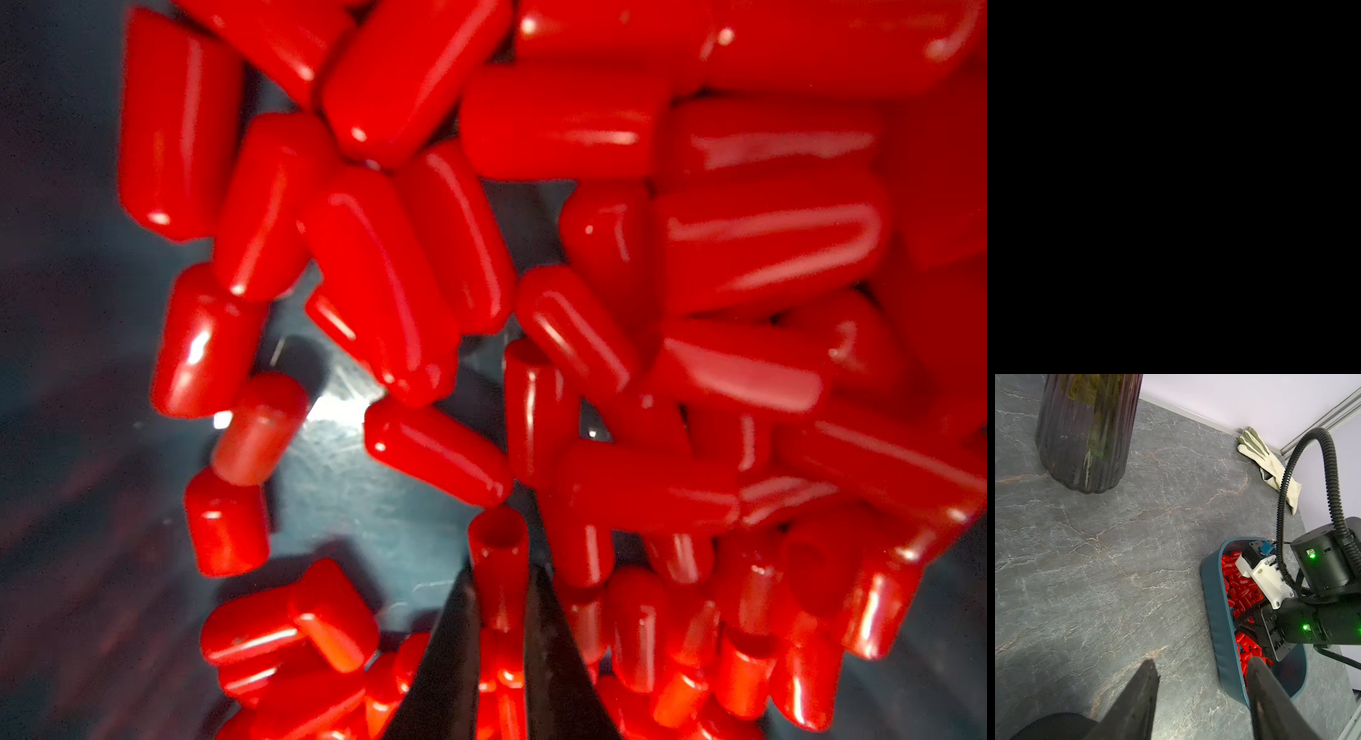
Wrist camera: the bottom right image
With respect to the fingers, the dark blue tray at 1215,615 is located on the right.
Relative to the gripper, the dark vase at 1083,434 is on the left.
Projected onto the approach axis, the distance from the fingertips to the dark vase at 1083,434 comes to 181 millimetres.
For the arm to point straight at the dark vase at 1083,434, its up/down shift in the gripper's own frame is 96 millimetres up.
